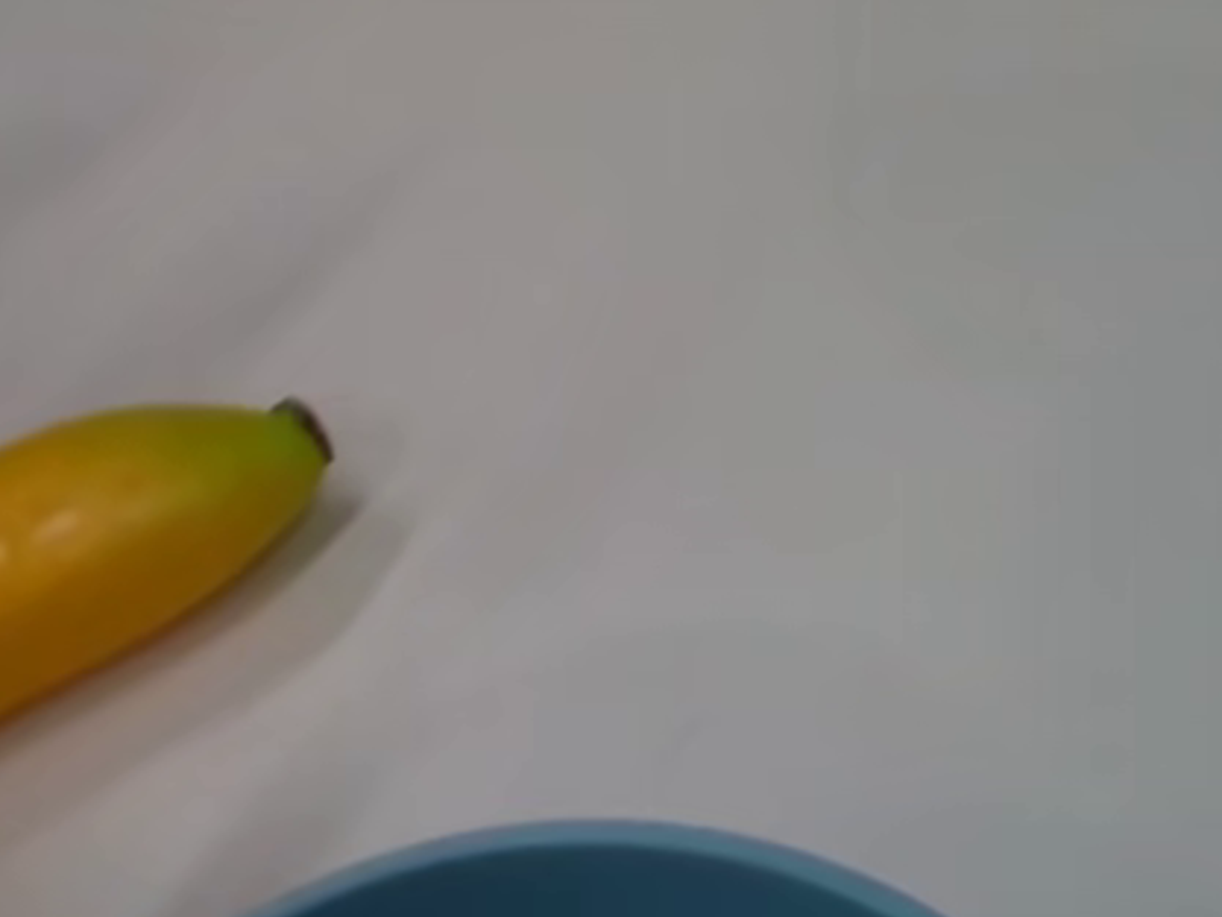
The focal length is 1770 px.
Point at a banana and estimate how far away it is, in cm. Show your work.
Pixel: (48, 552)
Edge pixels: (7, 445), (123, 649)
Apparent size = √((123 - 7)² + (649 - 445)²) = 235 px
Real size ≈ 3.9 cm
Depth = focal length · real size / apparent size = 1770 · 3.9 / 235 = 29.4 cm
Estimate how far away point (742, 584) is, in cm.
30.9
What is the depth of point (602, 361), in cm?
33.8
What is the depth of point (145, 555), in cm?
30.3
